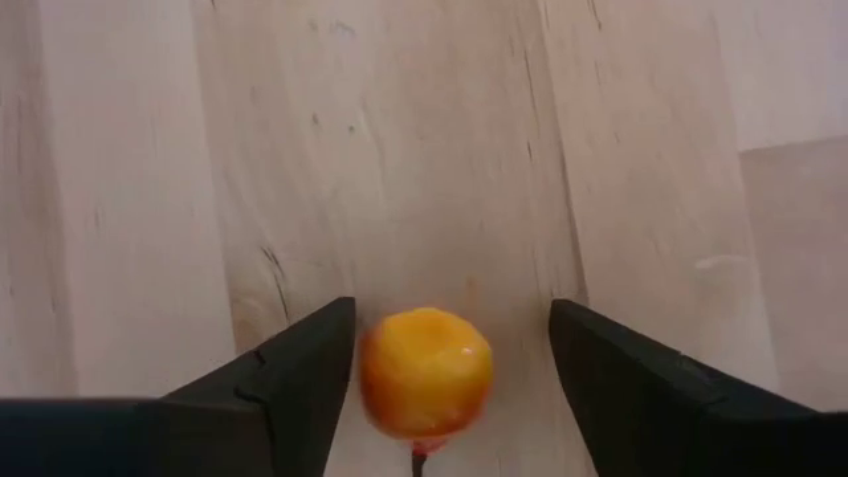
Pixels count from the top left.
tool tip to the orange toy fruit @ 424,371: 2.5cm.
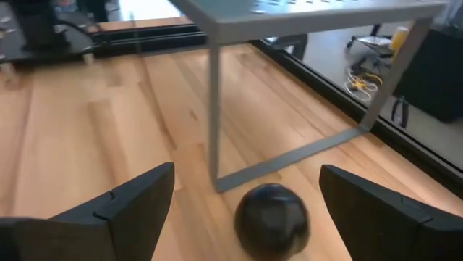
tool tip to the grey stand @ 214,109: 6.7cm.
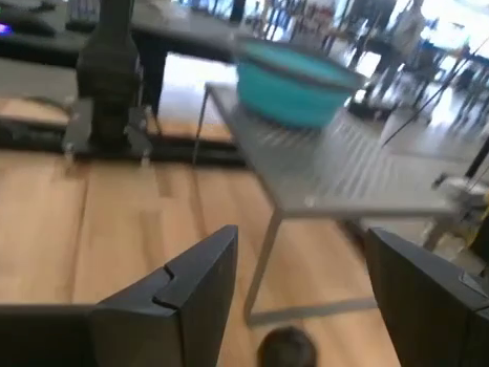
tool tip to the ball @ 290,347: 22.8cm.
